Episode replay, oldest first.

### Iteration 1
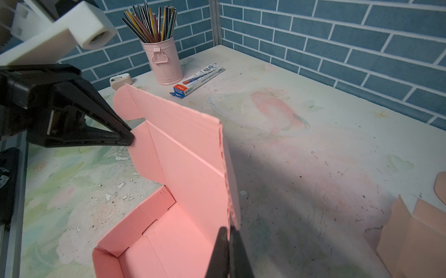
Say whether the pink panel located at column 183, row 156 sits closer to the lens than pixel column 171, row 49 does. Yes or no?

yes


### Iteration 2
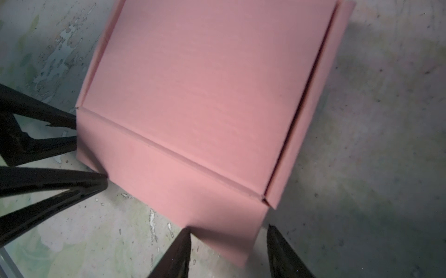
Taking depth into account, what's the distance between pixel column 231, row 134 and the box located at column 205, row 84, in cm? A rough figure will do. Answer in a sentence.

They're about 3 centimetres apart.

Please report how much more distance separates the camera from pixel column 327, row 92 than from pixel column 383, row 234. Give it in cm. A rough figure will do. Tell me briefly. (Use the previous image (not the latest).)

Just about 25 centimetres.


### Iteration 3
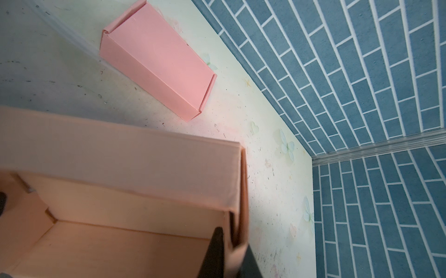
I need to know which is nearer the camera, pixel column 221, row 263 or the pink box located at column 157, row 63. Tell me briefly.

Should be pixel column 221, row 263.

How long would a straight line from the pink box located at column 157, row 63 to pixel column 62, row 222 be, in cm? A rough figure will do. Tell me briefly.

Estimated: 20 centimetres.


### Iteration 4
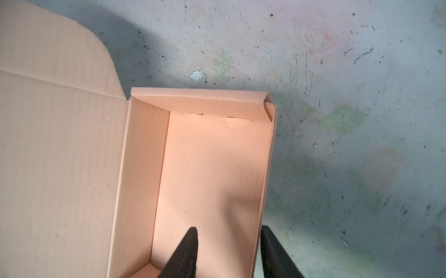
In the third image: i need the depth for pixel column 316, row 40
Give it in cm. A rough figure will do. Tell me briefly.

Looks like 41 centimetres.

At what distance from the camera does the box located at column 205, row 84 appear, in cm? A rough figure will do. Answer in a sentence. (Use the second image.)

I'd say 9 centimetres.

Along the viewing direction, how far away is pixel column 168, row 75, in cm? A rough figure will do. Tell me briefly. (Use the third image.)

About 24 centimetres from the camera.

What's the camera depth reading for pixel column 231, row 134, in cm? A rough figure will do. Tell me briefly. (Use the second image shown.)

Roughly 8 centimetres from the viewpoint.

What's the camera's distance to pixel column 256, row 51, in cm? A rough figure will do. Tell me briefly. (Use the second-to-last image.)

Roughly 47 centimetres.

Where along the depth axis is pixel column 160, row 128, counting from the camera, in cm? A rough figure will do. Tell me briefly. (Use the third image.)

About 25 centimetres.

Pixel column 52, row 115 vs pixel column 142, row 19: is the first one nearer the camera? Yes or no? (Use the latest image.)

yes

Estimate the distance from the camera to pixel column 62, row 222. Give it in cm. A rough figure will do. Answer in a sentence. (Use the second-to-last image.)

The camera is 14 centimetres from pixel column 62, row 222.

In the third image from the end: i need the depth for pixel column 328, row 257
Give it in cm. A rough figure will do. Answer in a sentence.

I'd estimate 10 centimetres.

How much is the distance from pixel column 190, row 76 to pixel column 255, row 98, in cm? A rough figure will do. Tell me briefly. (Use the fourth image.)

About 11 centimetres, straight-line.

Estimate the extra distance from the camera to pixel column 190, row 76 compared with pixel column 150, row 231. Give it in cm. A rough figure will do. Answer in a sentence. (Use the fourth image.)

Pixel column 190, row 76 sits 2 centimetres further back.

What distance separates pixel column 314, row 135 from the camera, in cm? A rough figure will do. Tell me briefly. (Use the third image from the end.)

11 centimetres, roughly.

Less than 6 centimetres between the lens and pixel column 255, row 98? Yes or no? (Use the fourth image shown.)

no

